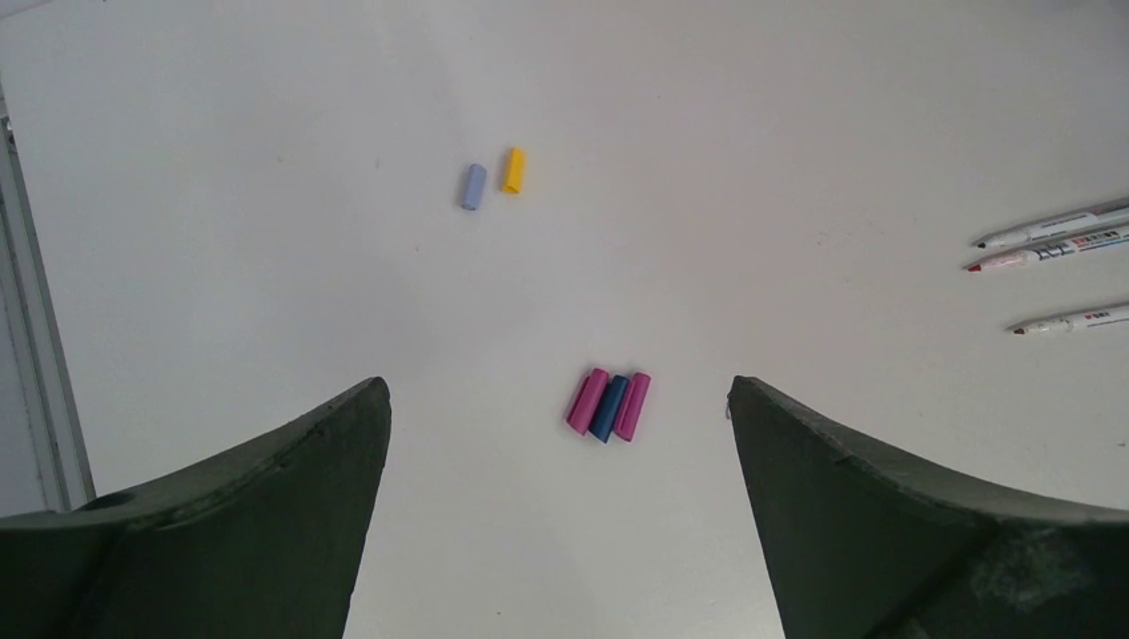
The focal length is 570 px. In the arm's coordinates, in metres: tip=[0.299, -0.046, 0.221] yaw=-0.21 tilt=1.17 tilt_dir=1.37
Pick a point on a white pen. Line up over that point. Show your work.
White pen: pixel (1099, 318)
Spot straight below the gripper: (576, 448)
Offset right in the image ~ 0.330 m
Offset up in the image ~ 0.075 m
Image right, in the arm's axes = (cos(yaw), sin(yaw)) = (cos(-0.21), sin(-0.21)) = (0.978, -0.208)
Image up, in the arm's axes = (-sin(yaw), cos(yaw)) = (0.208, 0.978)
Move = offset right * image right + offset up * image up = 0.330 * (0.978, -0.208) + 0.075 * (0.208, 0.978) = (0.338, 0.005) m
Target = tip + move = (0.299, -0.046) + (0.338, 0.005) = (0.637, -0.041) m
Distance to move = sqrt(0.338**2 + 0.005**2) = 0.338 m
Already lined up (within 0.02 m)? 0.338 >= 0.02, so no
